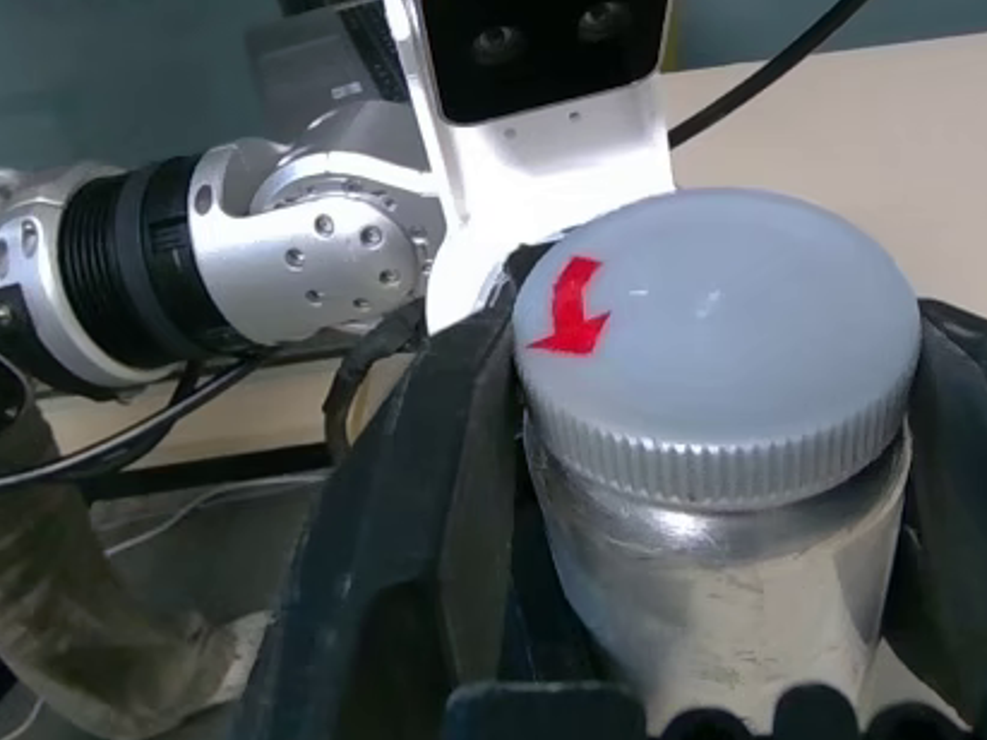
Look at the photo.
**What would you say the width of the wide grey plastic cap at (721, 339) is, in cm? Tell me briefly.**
The breadth of the wide grey plastic cap at (721, 339) is about 4.8 centimetres.

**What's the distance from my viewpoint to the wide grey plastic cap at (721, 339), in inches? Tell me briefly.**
The wide grey plastic cap at (721, 339) has a depth from the camera of 4.4 inches.

